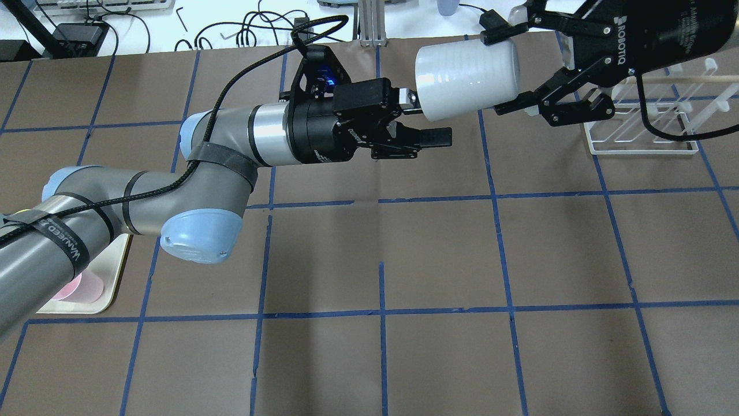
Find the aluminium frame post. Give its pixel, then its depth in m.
(372, 15), 0.979 m
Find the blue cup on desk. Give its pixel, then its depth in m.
(447, 8), 1.190 m
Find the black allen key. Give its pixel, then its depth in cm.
(177, 11), 129.0 cm
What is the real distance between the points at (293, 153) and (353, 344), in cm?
44.2
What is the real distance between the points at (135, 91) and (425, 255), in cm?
85.8
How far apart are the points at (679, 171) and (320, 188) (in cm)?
78.1
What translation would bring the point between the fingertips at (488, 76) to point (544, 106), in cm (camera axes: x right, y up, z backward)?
5.3, -2.8, 0.0
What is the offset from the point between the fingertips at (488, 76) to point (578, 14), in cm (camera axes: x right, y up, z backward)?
6.6, 4.1, 3.5
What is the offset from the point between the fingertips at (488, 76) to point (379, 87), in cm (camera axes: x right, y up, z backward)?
-10.2, -0.8, -0.8
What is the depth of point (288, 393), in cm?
73.7
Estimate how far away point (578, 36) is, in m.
0.34
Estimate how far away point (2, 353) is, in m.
0.80
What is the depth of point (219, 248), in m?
0.43
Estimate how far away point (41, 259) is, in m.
0.36
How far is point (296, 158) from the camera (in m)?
0.47
